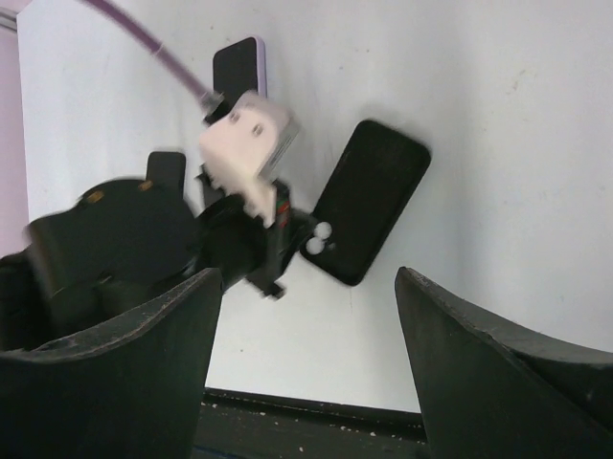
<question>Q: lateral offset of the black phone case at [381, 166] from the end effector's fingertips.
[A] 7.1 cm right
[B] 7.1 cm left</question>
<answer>[A] 7.1 cm right</answer>
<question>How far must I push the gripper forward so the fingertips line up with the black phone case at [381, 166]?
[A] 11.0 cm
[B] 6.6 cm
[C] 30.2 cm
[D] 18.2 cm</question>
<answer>[D] 18.2 cm</answer>
